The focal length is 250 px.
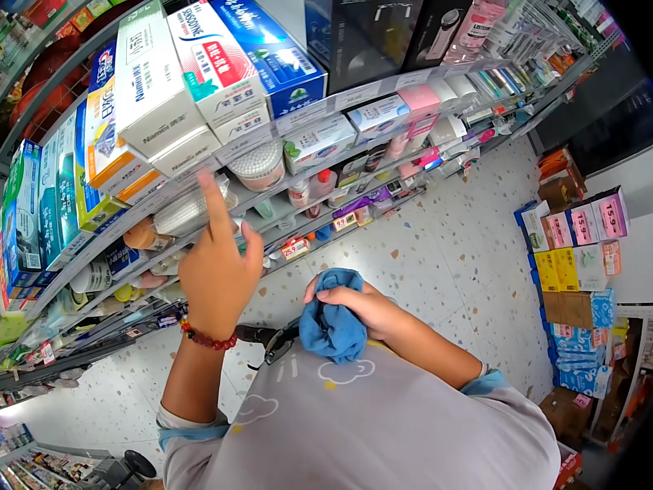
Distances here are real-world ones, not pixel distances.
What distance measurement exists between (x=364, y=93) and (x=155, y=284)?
1.768ft

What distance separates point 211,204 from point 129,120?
0.124 meters

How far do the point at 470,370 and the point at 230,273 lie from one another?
1.249 ft

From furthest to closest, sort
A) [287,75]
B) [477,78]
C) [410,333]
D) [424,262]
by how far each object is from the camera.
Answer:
[424,262] → [477,78] → [410,333] → [287,75]

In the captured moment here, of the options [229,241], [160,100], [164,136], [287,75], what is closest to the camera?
[160,100]

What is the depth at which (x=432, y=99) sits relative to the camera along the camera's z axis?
0.332 m

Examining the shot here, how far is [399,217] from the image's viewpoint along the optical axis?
4.785 ft

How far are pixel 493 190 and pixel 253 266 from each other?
5.923 feet

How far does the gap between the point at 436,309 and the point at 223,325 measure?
1.413 meters

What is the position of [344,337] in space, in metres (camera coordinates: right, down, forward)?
(0.022, 0.109, 0.284)

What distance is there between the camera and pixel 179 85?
0.118m

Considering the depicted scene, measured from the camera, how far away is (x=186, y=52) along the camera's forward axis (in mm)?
138

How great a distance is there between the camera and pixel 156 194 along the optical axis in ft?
0.624

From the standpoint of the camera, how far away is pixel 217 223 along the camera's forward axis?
0.774 ft

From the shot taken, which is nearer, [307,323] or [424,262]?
[307,323]

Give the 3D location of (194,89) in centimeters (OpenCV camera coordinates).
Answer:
(-9.0, -11.0, 13.4)

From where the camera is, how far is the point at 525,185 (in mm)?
1530

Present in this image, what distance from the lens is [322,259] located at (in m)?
1.399

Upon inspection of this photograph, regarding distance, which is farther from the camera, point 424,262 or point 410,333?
point 424,262

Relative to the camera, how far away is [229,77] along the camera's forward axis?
0.445 ft

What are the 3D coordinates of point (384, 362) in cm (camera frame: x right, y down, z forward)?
(7.6, 14.7, 28.9)

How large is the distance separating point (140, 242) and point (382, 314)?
1.093 ft

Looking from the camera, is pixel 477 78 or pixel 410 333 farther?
pixel 477 78
